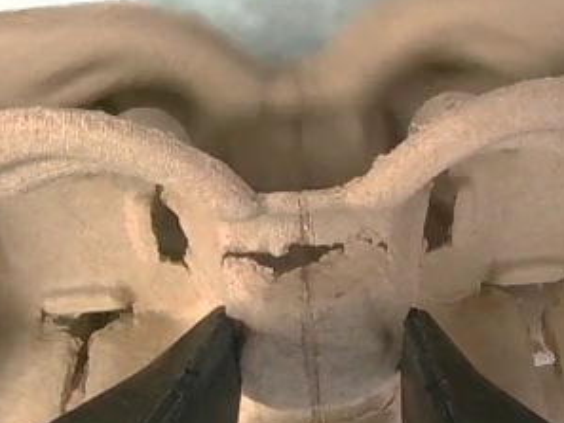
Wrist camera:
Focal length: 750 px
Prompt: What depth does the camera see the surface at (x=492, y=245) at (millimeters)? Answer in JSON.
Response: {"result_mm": 148}

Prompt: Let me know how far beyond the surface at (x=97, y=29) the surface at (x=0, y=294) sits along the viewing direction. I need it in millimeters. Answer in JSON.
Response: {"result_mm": 32}

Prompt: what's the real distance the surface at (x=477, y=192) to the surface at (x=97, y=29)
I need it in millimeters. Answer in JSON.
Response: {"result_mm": 73}

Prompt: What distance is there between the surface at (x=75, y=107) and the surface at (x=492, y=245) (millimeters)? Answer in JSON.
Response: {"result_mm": 83}

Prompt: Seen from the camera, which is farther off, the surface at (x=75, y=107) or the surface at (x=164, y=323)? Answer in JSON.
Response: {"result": "surface at (x=164, y=323)"}

